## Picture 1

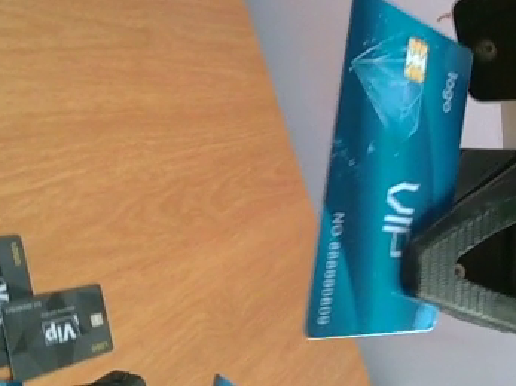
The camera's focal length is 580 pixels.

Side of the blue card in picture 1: right.
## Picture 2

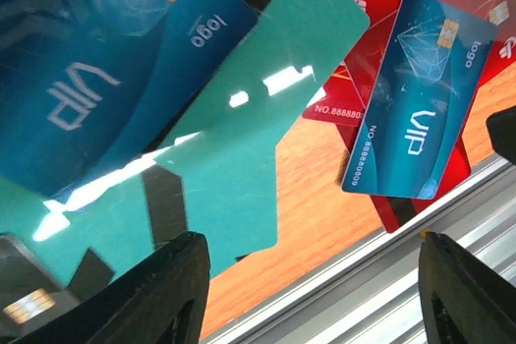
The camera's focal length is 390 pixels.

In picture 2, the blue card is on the right.
